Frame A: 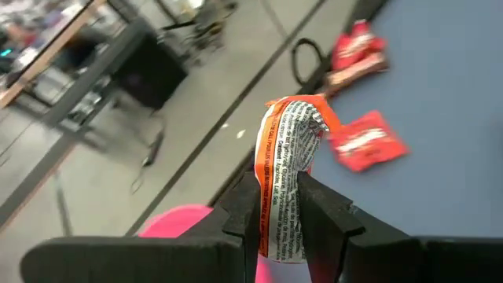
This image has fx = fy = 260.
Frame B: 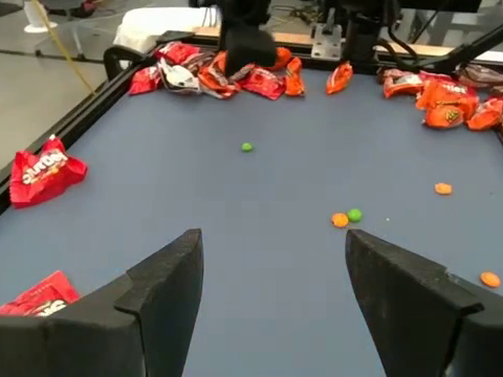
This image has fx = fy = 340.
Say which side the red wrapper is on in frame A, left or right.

Right.

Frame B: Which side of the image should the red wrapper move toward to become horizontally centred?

Right.

